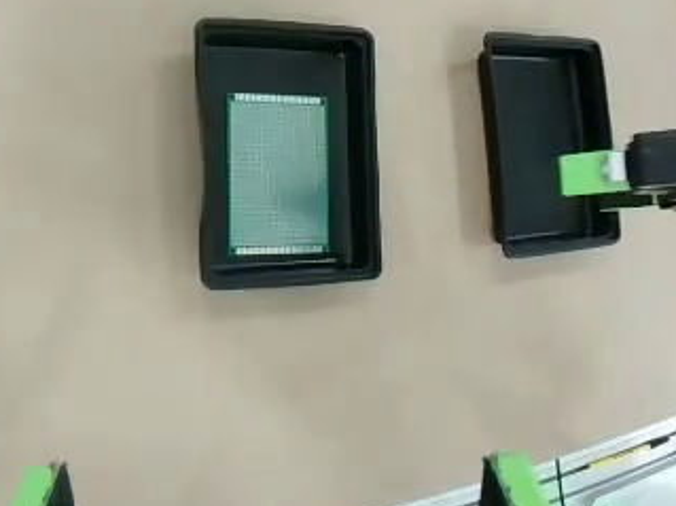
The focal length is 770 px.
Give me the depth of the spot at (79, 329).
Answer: About 512 millimeters.
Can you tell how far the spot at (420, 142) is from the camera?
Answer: About 654 millimeters.
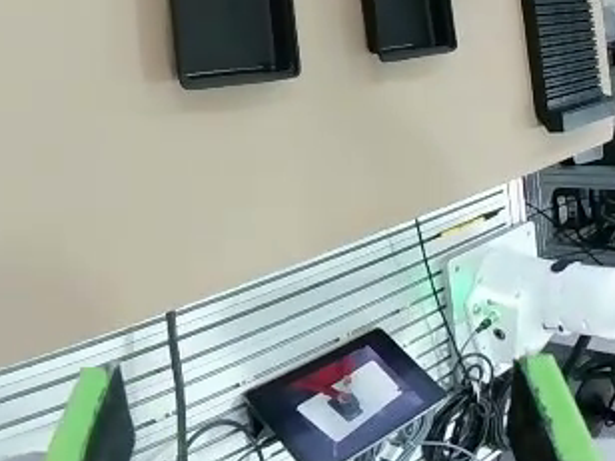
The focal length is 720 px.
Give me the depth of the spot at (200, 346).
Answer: About 849 millimeters.
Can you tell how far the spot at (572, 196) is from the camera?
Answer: About 2369 millimeters.
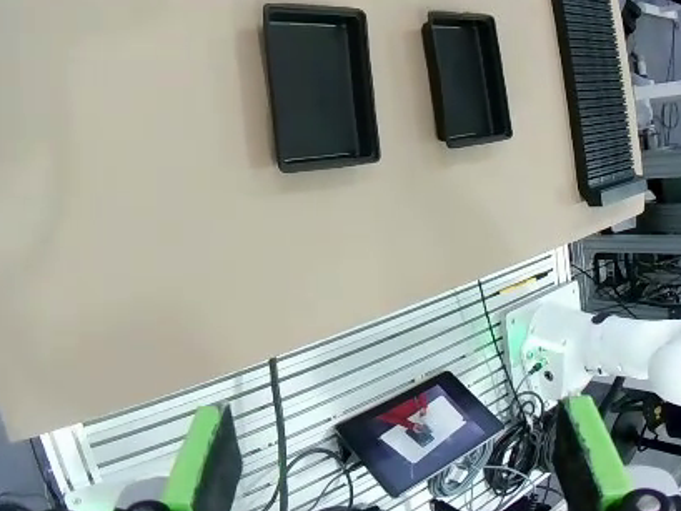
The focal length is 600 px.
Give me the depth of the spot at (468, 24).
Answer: About 824 millimeters.
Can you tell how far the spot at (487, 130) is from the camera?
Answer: About 862 millimeters.
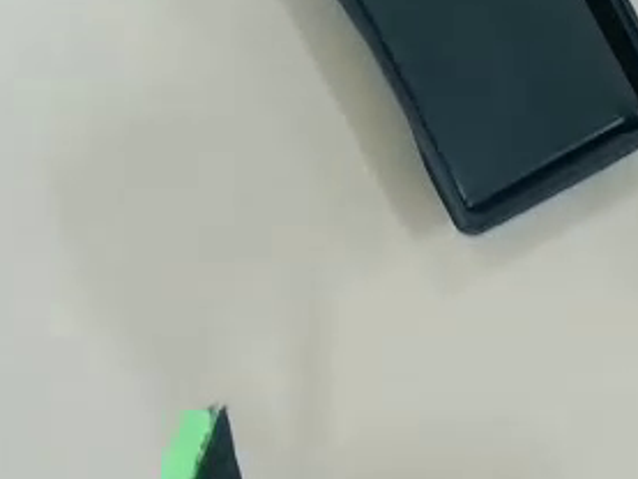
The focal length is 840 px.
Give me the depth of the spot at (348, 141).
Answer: About 438 millimeters.
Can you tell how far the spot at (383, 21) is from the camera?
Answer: About 430 millimeters.
